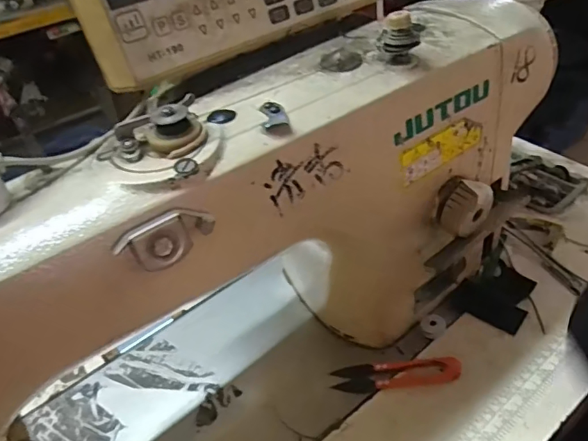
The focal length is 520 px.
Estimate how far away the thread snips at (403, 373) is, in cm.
41.6
